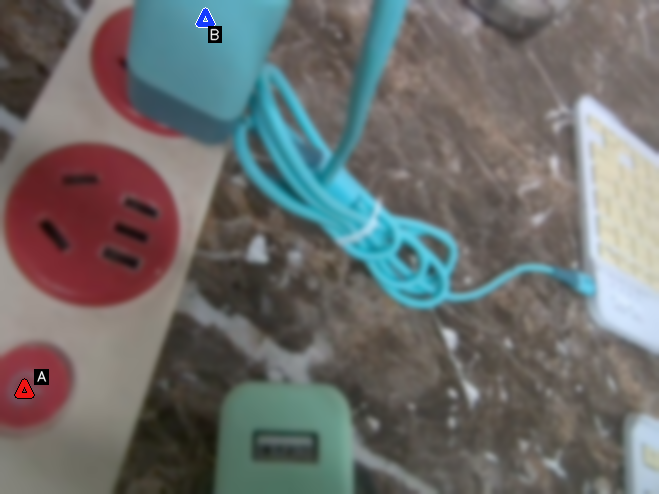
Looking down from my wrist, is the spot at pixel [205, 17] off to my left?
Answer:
Yes
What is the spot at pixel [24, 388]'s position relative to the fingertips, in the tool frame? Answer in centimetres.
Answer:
left 5, then up 3, then back 0
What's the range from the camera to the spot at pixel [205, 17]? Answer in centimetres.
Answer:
7
